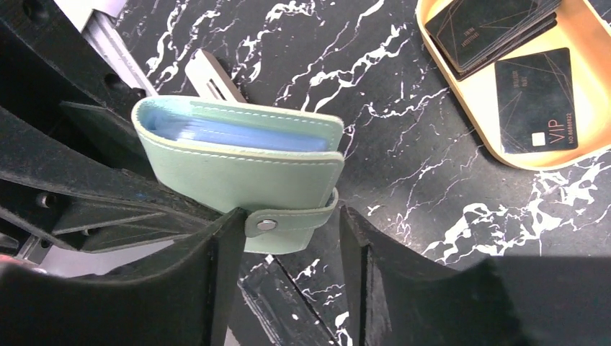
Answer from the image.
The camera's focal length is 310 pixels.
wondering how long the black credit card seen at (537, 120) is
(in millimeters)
It comes to about 84 mm.
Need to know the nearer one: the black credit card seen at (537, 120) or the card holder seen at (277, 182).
Pretty sure it's the card holder.
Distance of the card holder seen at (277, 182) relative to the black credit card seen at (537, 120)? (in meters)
Roughly 0.26 m in a straight line.
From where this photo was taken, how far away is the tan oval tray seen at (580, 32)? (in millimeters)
It's 248 mm away.
